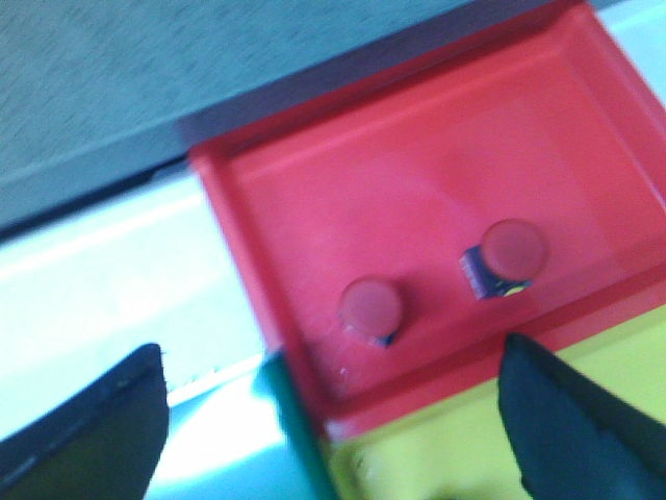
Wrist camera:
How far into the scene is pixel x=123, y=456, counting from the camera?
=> 91 millimetres
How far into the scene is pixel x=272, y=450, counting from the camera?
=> 290 millimetres
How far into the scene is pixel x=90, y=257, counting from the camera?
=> 401 millimetres
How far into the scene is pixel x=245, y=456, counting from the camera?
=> 290 millimetres
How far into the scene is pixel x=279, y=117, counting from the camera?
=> 372 millimetres
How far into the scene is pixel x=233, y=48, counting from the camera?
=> 312 millimetres
